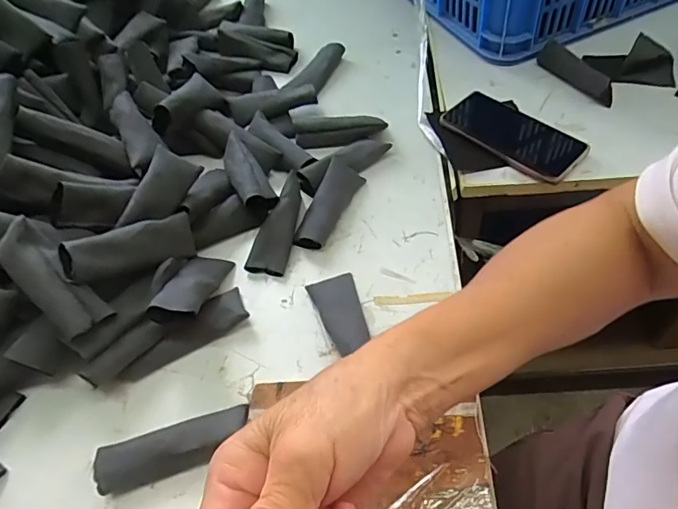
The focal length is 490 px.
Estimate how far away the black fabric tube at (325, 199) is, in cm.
49.9
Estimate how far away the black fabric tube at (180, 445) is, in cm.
36.7
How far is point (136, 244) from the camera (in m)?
0.408
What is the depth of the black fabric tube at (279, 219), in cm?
47.9
